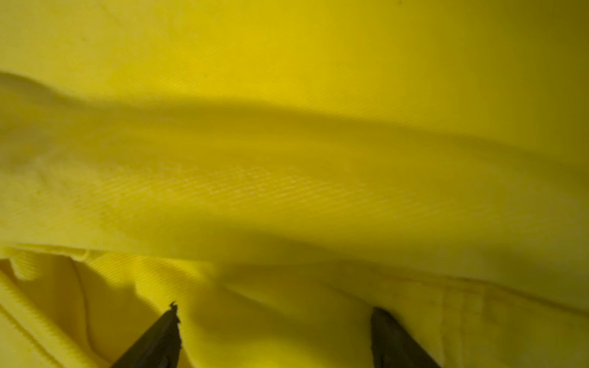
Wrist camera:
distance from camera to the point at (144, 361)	6.7cm
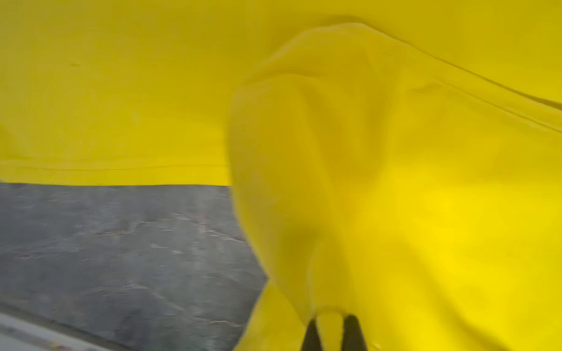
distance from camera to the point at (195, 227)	27.4cm
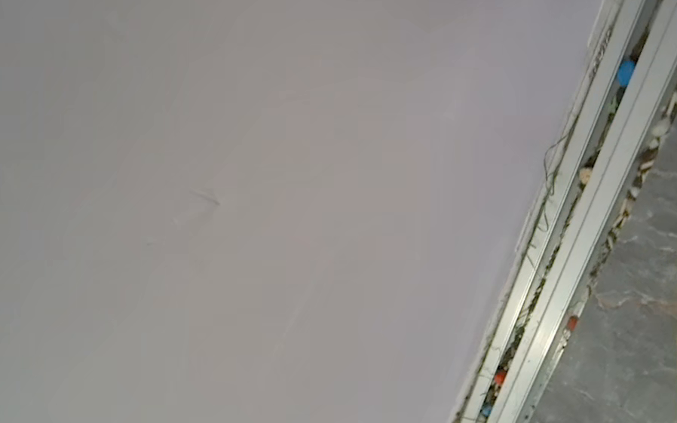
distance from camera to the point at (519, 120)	23.7cm
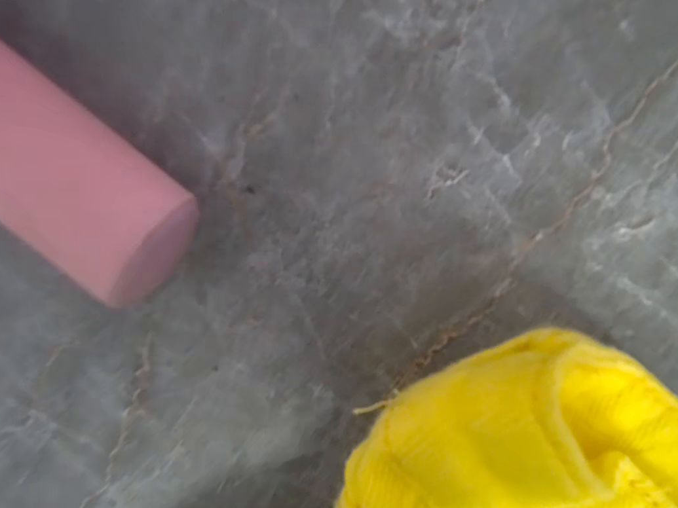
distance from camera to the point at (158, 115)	9.7cm
